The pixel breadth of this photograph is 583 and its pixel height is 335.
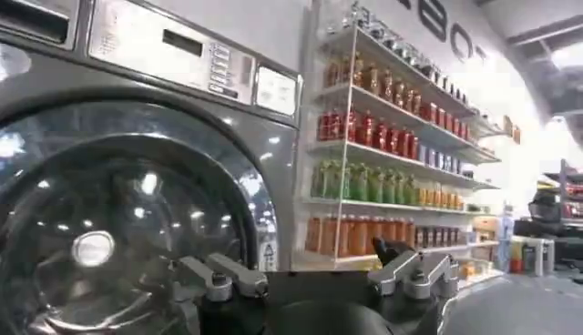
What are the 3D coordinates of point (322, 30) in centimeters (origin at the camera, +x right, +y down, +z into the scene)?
(18.5, -94.5, 198.8)

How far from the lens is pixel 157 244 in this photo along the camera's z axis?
1.921 feet

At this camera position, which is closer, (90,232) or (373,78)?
(90,232)

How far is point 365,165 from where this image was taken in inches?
81.79

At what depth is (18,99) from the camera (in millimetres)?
403

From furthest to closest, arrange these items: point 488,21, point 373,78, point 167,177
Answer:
point 488,21 → point 373,78 → point 167,177

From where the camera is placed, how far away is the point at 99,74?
461 millimetres

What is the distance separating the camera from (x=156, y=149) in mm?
535

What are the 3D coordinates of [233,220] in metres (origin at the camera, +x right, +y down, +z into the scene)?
(-0.131, 0.101, 0.644)

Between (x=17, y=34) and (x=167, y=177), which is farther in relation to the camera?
(x=167, y=177)

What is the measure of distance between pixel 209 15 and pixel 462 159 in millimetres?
2973

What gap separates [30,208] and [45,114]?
5.41 inches

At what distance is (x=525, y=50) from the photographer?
5098 millimetres

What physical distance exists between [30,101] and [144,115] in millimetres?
147

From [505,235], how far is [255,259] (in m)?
4.081

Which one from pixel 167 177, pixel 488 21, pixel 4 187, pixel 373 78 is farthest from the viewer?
pixel 488 21

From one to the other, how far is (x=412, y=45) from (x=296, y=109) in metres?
2.626

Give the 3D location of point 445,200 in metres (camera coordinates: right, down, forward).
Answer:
(1.318, 0.237, 2.624)

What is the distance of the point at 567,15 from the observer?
13.286 ft

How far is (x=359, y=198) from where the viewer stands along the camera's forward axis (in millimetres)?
1909

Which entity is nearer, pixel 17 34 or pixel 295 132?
pixel 17 34

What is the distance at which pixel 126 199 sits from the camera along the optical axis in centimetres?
54.1

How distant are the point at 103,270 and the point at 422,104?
2460 mm
